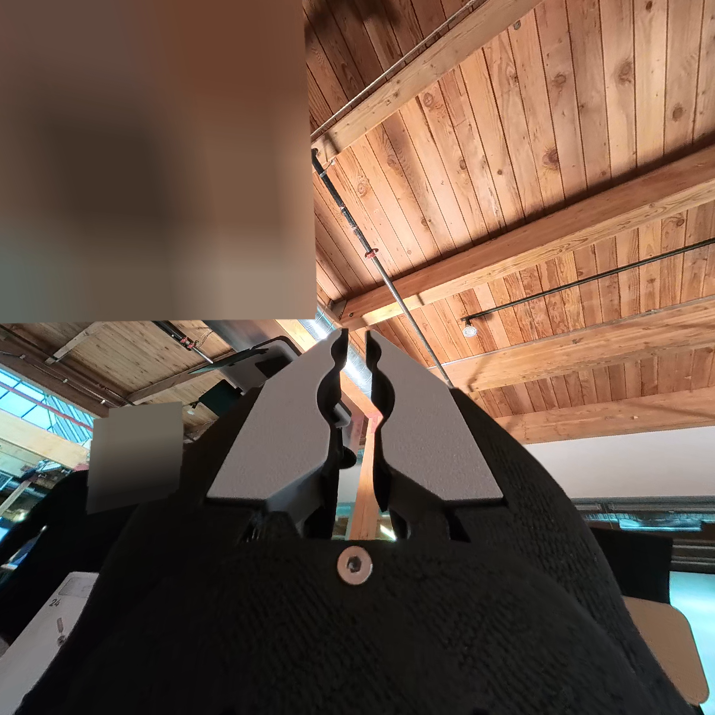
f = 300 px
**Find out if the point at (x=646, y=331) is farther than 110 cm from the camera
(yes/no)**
yes

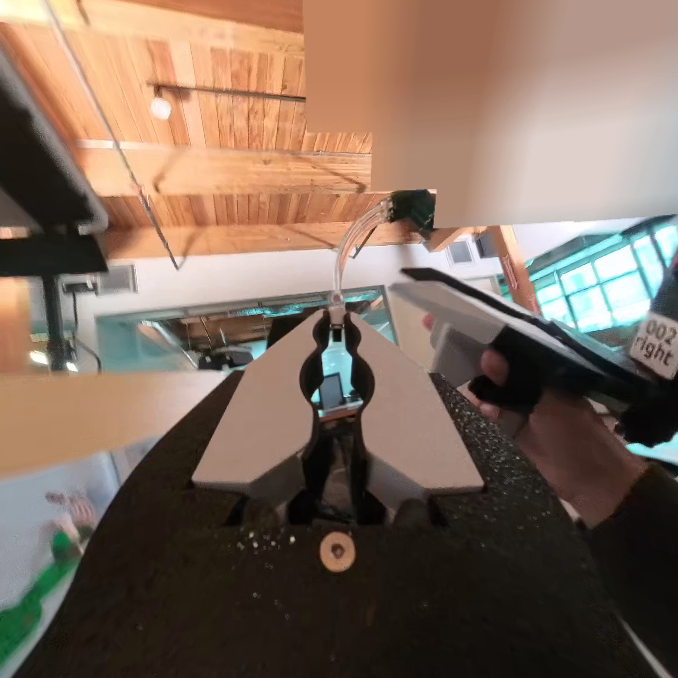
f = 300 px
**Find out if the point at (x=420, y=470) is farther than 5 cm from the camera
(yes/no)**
yes

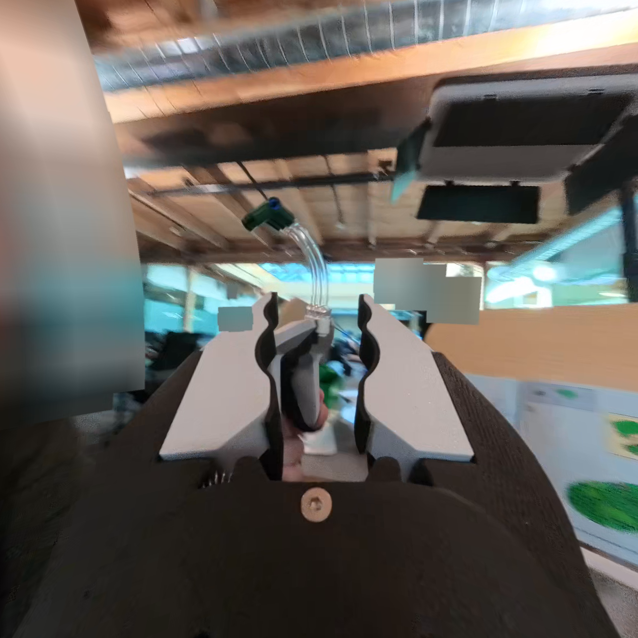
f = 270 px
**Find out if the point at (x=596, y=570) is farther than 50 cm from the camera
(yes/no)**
no

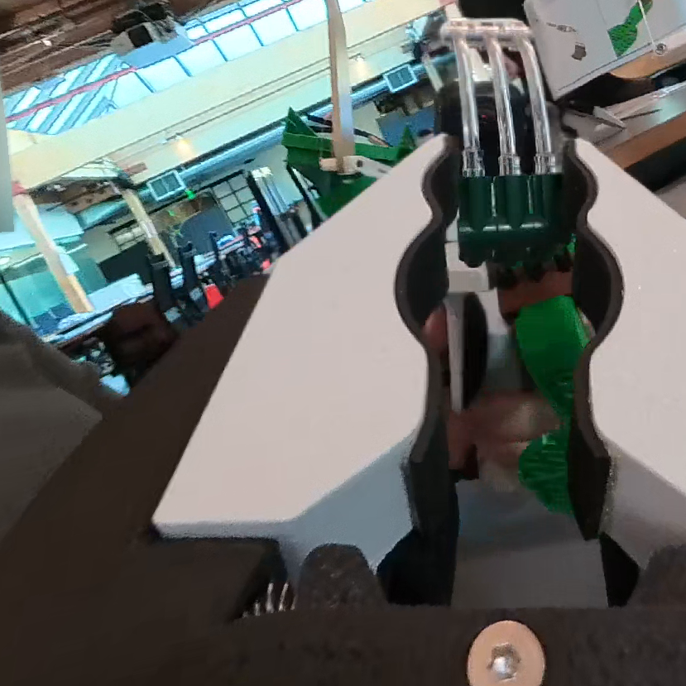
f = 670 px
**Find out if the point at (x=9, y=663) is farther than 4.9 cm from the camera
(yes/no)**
yes

